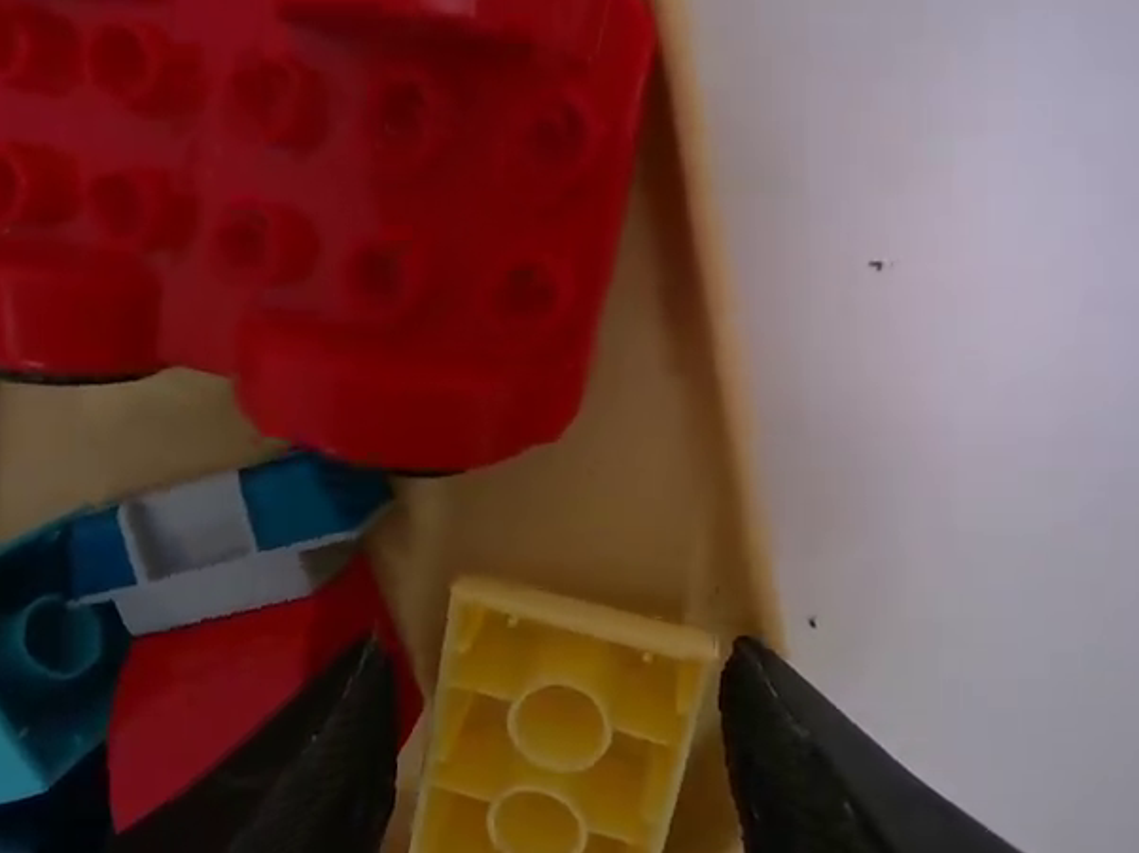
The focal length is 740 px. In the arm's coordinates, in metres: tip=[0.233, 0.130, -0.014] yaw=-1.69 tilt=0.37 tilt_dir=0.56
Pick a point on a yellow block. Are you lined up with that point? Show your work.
Yellow block: pixel (562, 732)
Going straight down, the gripper lands at: (555, 676)
Error right in the image: about 0.001 m
Error up in the image: about -0.007 m
Image right, in the arm's axes = (cos(yaw), sin(yaw)) = (cos(-1.69), sin(-1.69)) = (-0.119, -0.993)
Image up, in the arm's axes = (-sin(yaw), cos(yaw)) = (0.993, -0.119)
Move = error right * image right + error up * image up = 0.001 * (-0.119, -0.993) + (-0.007) * (0.993, -0.119) = (-0.007, 0.000) m
New position = tip + move = (0.233, 0.130) + (-0.007, 0.000) = (0.226, 0.130) m
Distance to move = sqrt((-0.007)^2 + 0.000^2) = 0.007 m
Lined up (within 0.02 m)? 0.007 < 0.02, so yes
